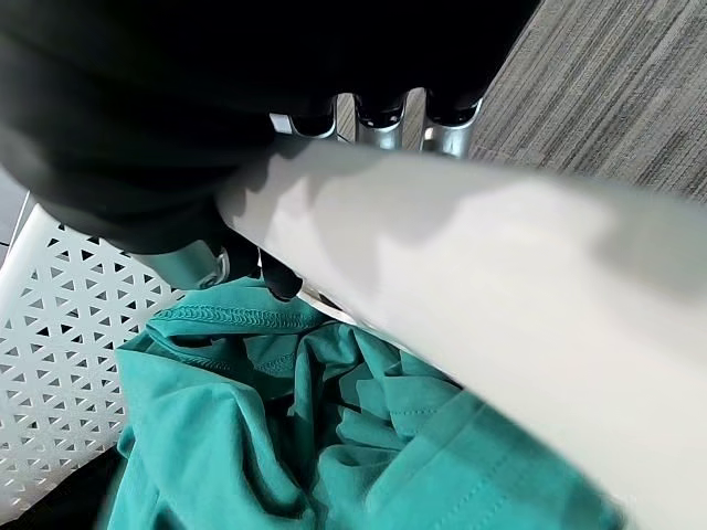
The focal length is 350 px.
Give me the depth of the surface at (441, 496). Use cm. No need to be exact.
9 centimeters
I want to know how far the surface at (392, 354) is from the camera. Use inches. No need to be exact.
5 inches
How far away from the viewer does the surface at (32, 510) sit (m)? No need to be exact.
0.21 meters
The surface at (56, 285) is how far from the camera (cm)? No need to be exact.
16 centimeters
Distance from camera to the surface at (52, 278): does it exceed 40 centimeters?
Nope
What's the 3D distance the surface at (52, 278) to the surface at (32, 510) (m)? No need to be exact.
0.15 meters
